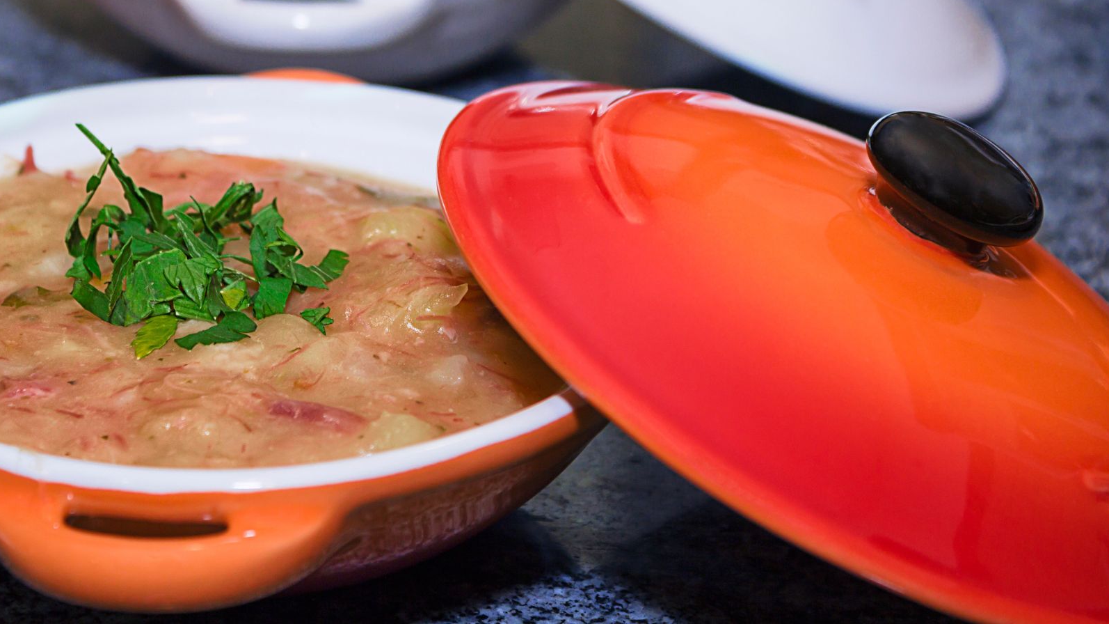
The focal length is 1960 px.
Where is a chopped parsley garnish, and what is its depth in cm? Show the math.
Pixel: (188, 264)
Edges: (65, 243), (337, 278)
Apparent span = √((337 − 65)² + (278 − 243)²) = 274 px
Real span ≈ 5.5 cm
Depth = focal length × real span ÷ apparent span = 1960 × 5.5 ÷ 274 = 39.3 cm
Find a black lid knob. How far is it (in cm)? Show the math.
Pixel: (956, 177)
Edges: (872, 127), (1039, 227)
Apparent span = √((1039 − 872)² + (227 − 127)²) = 195 px
Real span ≈ 3.6 cm
Depth = focal length × real span ÷ apparent span = 1960 × 3.6 ÷ 195 = 36.2 cm
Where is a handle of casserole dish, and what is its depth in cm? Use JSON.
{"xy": [149, 561], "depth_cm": 33.1}
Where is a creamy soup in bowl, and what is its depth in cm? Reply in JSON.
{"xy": [193, 401], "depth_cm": 36.3}
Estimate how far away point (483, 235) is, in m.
0.36
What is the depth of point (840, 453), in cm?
33.7
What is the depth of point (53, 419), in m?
0.36
